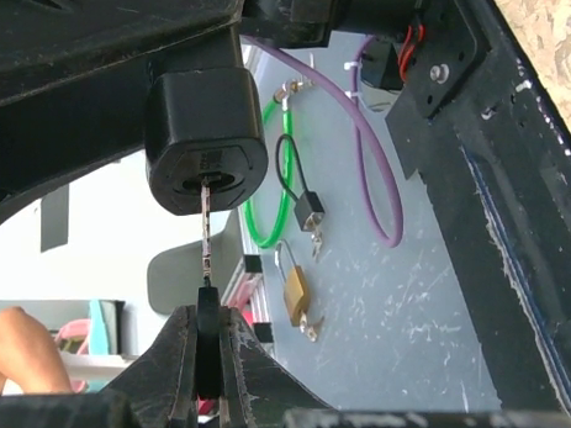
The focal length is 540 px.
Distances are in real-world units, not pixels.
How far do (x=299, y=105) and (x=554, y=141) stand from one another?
0.389 metres

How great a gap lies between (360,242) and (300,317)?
0.513ft

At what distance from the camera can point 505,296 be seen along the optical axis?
33.1 centimetres

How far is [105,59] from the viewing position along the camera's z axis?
0.345 feet

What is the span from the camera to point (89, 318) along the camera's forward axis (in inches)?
96.66

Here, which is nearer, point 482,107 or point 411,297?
point 482,107

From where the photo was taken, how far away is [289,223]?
2.244ft

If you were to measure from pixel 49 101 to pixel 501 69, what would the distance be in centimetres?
28.2

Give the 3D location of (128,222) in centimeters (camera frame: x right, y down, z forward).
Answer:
(-85.3, 4.7, 283.3)

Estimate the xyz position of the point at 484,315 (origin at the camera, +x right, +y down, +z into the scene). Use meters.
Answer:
(0.121, 0.063, 0.347)

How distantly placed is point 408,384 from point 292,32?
0.901ft

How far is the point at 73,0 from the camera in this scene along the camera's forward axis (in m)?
0.104

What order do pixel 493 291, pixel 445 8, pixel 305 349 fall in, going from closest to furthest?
pixel 493 291 < pixel 445 8 < pixel 305 349

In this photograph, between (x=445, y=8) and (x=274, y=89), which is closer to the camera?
(x=445, y=8)

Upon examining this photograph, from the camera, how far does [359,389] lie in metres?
0.497

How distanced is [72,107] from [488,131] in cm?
27.4

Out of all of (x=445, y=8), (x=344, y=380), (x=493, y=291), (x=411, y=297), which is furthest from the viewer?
(x=344, y=380)

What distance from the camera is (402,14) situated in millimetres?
413

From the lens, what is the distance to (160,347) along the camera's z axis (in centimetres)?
10.2

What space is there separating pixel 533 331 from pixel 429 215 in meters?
0.118

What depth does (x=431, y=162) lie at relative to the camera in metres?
0.405

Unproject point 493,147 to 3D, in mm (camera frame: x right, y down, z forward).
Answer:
(127, -41, 349)
